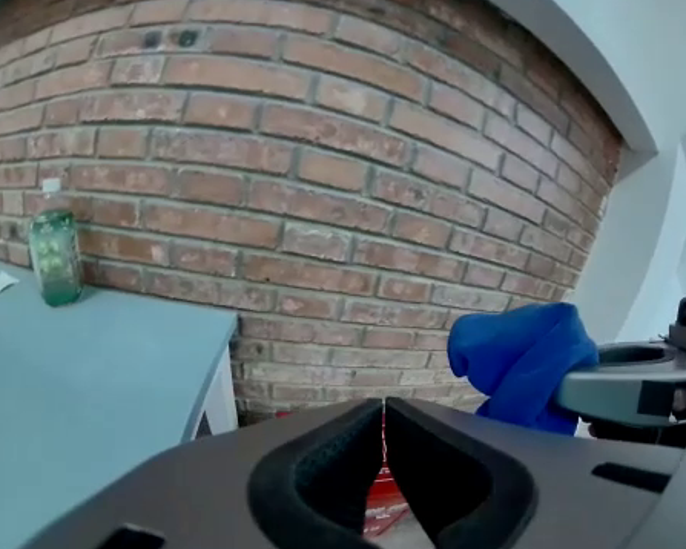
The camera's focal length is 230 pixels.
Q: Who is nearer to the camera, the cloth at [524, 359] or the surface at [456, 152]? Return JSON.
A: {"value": "cloth at [524, 359]"}
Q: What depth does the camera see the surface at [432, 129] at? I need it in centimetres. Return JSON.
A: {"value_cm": 35.0}
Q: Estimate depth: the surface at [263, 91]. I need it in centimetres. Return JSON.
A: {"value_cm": 30.9}
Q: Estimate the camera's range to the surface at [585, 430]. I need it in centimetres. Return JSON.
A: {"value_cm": 45.4}
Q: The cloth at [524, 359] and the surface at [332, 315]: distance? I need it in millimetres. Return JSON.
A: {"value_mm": 367}
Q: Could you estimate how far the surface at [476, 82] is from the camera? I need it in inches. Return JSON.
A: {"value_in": 12.6}
